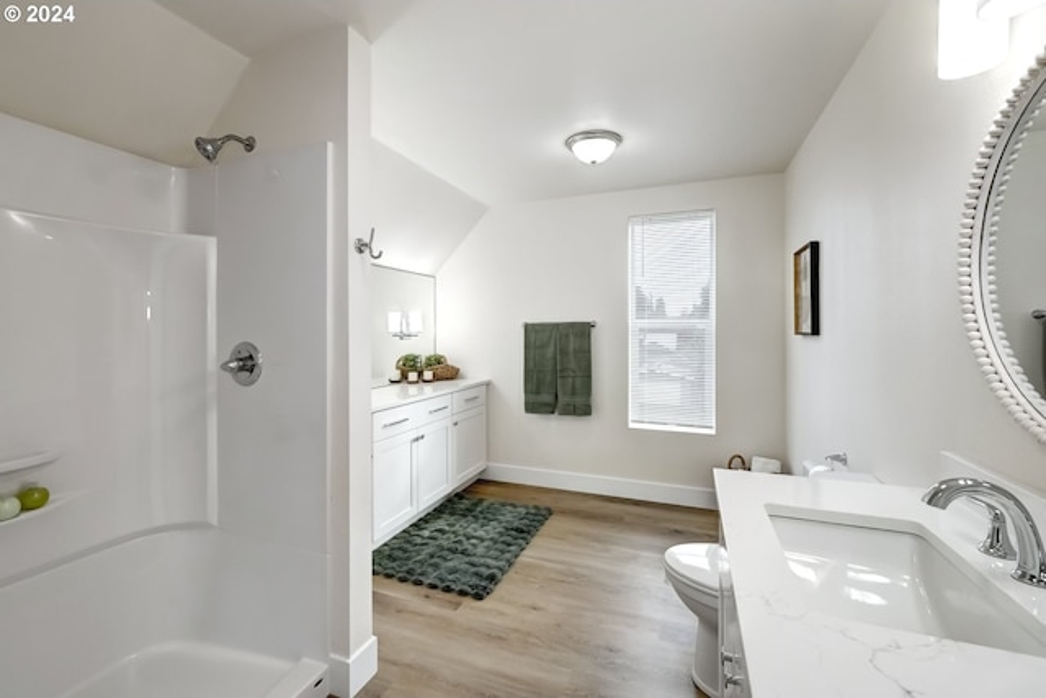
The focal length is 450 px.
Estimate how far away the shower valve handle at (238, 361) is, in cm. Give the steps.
Edges: (257, 347), (233, 379)
True size ≈ 15.4 cm
Size in pixels = √((257 − 233)² + (379 − 347)²) = 40 px
Depth = focal length × true size / size in pixels = 450 × 15.4 / 40 = 173.2 cm
